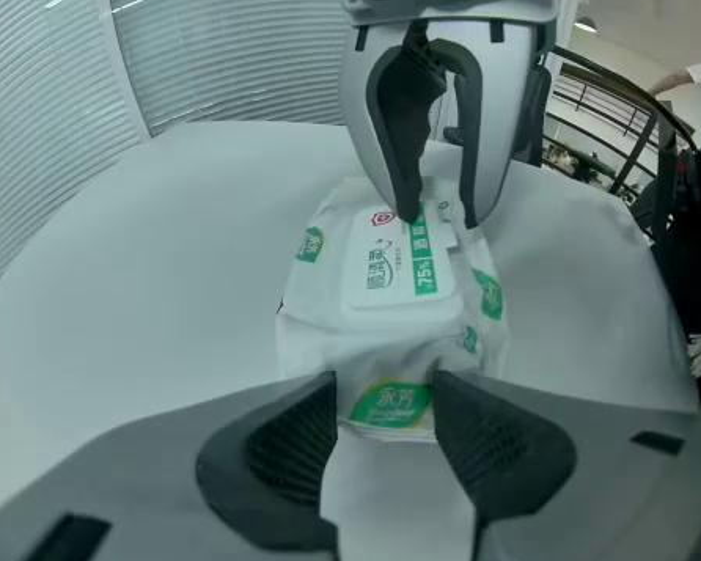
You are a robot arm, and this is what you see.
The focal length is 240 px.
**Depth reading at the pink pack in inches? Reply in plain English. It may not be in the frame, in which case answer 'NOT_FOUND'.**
NOT_FOUND

**which is nearer, the point at (296, 96) or the point at (238, 282)
Reply in plain English.**
The point at (238, 282), I think.

**Where in the image do you see the wet wipes pack, and how far from the camera (in inches)? It may not be in the frame, in which case answer 'NOT_FOUND'.**
(389, 322), 5.0 in

